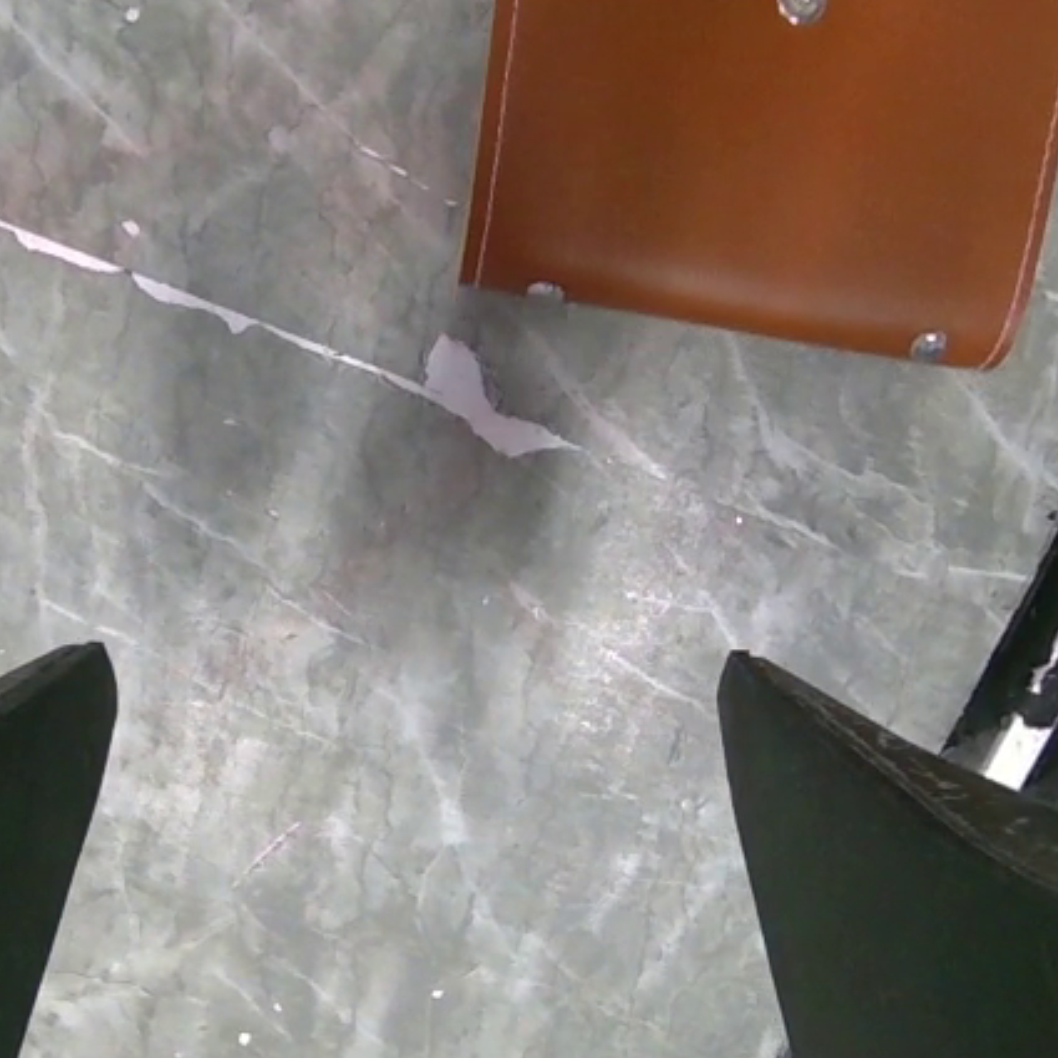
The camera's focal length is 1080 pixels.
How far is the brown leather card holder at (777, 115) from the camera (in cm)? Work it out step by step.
Real size ≈ 10.4 cm
Edge pixels: (486, 88), (1057, 157)
Apparent size = √((1057 − 486)² + (157 − 88)²) = 575 px
Distance = focal length × real size / apparent size = 1080 × 10.4 / 575 = 19.5 cm
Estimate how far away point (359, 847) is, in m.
0.230
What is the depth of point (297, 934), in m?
0.235
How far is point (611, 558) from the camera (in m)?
0.218
